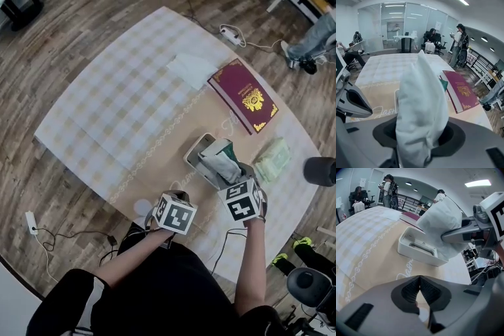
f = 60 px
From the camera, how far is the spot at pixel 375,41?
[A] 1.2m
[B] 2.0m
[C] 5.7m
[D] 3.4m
B
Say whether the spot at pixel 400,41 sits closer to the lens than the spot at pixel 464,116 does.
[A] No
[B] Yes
A
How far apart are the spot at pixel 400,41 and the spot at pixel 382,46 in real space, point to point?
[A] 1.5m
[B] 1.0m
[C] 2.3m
B
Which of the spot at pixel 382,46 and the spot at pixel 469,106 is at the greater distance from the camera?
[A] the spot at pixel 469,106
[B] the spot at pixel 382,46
B
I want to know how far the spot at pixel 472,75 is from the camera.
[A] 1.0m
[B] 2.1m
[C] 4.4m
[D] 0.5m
B
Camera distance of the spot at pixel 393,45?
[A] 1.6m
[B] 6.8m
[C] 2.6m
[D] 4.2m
C
